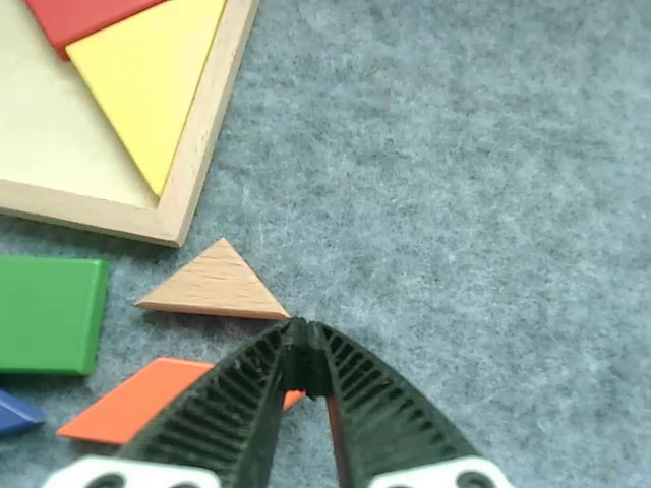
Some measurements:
Prompt: What's the camera's distance to the wooden triangle seen at 216,290?
Response: 14.1 centimetres.

Prompt: So how far away from us is the orange parallelogram seen at 137,400 in this picture?
Response: 12.9 centimetres.

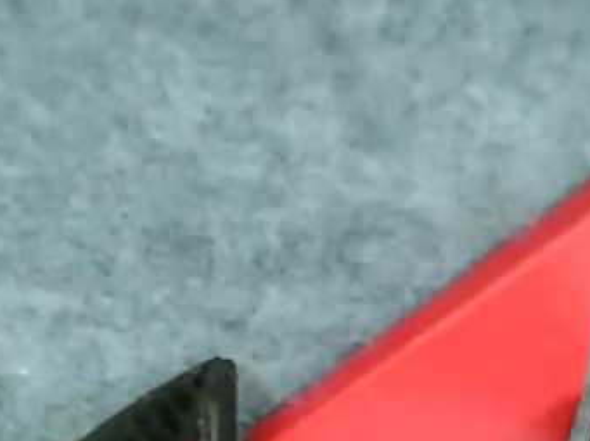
Prompt: What's the camera's distance to the red triangle seen at 457,426?
Response: 11.8 centimetres.

Prompt: So how far away from us is the point at 243,76 in this picture?
Response: 10.9 centimetres.

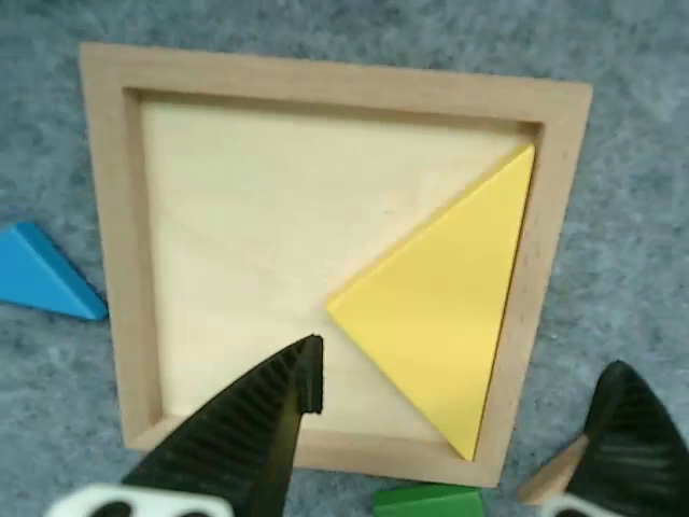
Prompt: What's the camera's distance to the point at 559,60?
Response: 11.9 centimetres.

Prompt: So how far away from us is the square wooden tray seen at 323,77 in this picture?
Response: 11.5 centimetres.

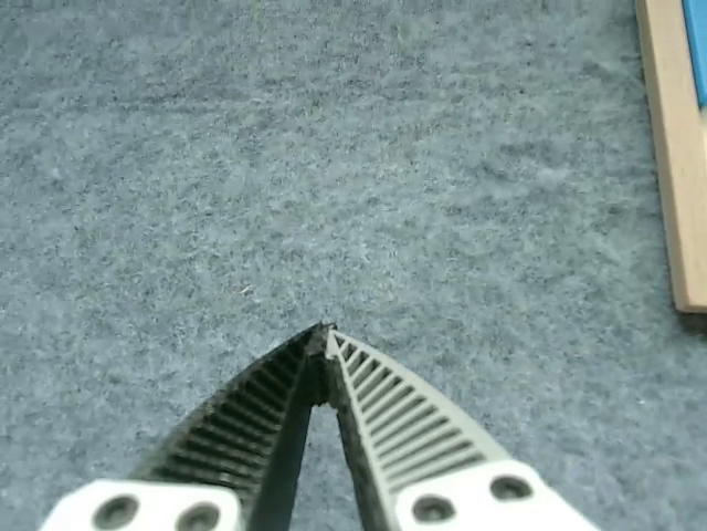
Prompt: What's the camera's distance to the square wooden tray seen at 674,166?
Response: 14.3 centimetres.

Prompt: So how far away from us is the point at 660,403 in this picture?
Response: 13.5 centimetres.

